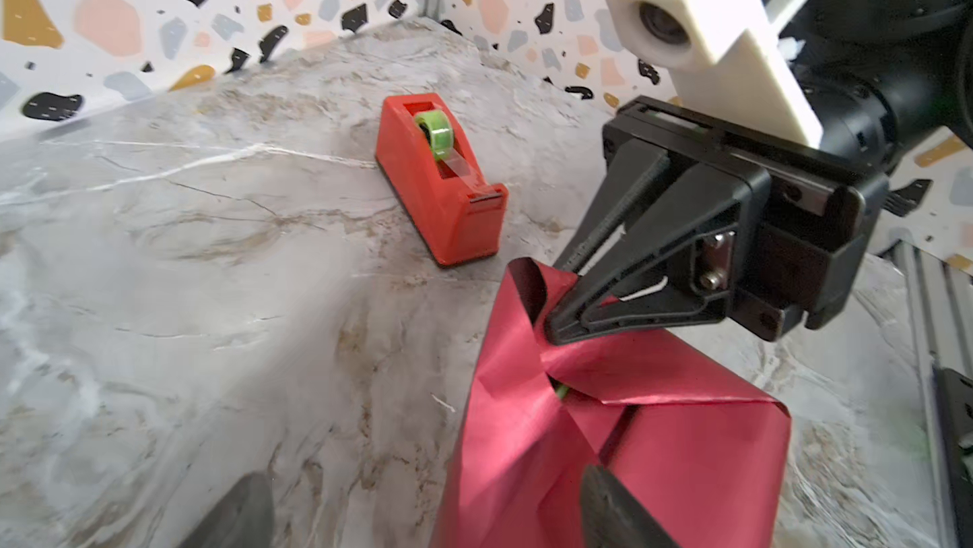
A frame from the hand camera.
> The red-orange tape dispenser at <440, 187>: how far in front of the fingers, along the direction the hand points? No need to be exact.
11 inches
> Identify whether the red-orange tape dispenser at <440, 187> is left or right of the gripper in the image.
right
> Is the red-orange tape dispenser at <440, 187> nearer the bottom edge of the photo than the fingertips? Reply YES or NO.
NO
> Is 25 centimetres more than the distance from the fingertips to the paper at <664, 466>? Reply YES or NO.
YES
